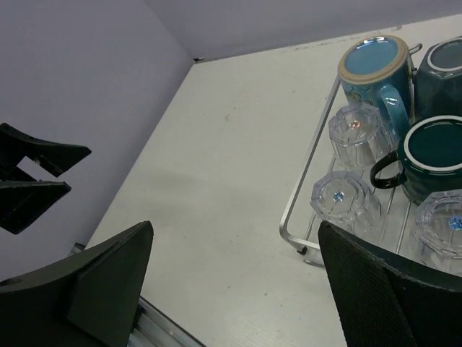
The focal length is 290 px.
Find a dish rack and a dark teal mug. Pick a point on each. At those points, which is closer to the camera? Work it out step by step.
Dish rack: at (398, 207), depth ≈ 41.1 cm
Dark teal mug: at (429, 152), depth ≈ 30.2 cm
Compare the depths: 30.2 < 41.1
Closer to the camera: dark teal mug
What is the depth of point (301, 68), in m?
0.68
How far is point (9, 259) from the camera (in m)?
0.72
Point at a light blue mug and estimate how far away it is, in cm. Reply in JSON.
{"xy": [376, 68], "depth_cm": 35.4}
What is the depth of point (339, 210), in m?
0.32
